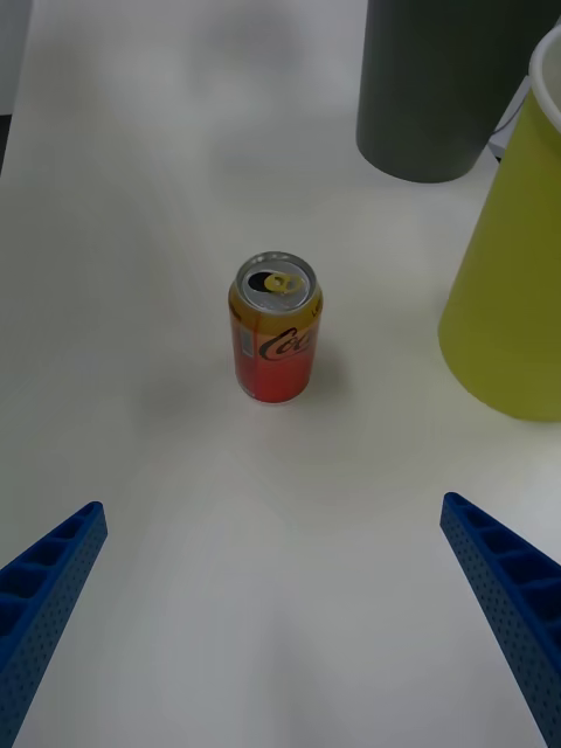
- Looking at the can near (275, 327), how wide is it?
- about 60 millimeters
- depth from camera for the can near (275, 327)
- about 300 millimeters
